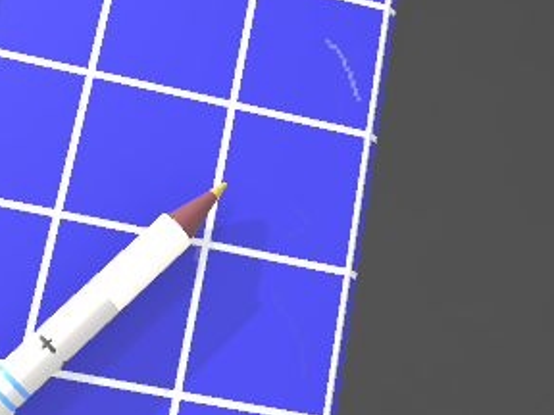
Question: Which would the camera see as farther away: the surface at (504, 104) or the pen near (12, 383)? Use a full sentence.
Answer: Out of the surface at (504, 104) and the pen near (12, 383), the one further from the camera is the surface at (504, 104).

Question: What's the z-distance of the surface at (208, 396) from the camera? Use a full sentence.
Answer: The image puts the surface at (208, 396) at a depth of 17.1 cm.

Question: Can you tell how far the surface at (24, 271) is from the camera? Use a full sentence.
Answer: Judging by eye, the surface at (24, 271) is 16.9 cm from the camera.

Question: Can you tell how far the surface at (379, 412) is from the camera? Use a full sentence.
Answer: Along the camera's viewing axis, the surface at (379, 412) is 92.0 cm out.

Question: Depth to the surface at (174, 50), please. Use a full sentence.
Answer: Relative to the camera, the surface at (174, 50) sits at a depth of 18.2 cm.

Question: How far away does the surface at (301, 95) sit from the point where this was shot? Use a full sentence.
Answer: Relative to the camera, the surface at (301, 95) sits at a depth of 18.5 cm.

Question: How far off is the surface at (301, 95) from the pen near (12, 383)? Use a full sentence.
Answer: Taking depth into account, the pen near (12, 383) and the surface at (301, 95) are 7.3 cm apart.

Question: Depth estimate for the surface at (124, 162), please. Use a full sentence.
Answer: The surface at (124, 162) has a depth from the camera of 17.6 cm.

